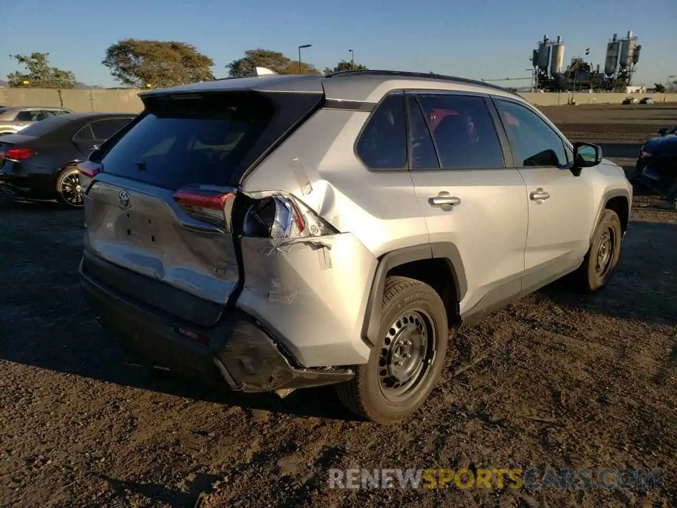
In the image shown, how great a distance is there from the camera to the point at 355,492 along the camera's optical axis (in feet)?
7.90

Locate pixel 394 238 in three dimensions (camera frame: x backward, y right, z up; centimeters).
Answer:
(-267, 29, 8)

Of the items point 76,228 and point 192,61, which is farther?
point 192,61

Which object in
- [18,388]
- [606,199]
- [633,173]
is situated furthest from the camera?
[633,173]

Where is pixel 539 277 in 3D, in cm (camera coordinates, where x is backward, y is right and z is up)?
(-404, 155, -18)

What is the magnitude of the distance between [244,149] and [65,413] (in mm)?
1911

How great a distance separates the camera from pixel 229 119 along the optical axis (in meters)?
2.62

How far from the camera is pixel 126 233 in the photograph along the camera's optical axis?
283 cm

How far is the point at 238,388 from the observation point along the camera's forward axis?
2.44 metres

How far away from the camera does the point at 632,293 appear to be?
509 centimetres

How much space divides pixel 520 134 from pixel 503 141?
0.34 m

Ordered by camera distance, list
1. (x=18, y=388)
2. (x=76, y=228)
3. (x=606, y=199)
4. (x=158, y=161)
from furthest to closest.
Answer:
(x=76, y=228), (x=606, y=199), (x=18, y=388), (x=158, y=161)

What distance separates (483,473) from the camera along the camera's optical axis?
2.54 metres

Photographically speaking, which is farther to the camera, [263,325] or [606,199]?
[606,199]

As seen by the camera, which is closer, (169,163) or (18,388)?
(169,163)

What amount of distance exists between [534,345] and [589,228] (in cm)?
129

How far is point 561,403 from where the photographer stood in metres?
3.17

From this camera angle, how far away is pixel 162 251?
2.63 meters

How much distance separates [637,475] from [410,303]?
1.36 metres

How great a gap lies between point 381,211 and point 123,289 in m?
1.44

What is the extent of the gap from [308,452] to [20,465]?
4.63 ft

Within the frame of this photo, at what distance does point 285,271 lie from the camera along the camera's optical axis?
227 centimetres

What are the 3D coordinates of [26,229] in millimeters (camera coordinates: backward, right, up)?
(-7160, -4262, 336)
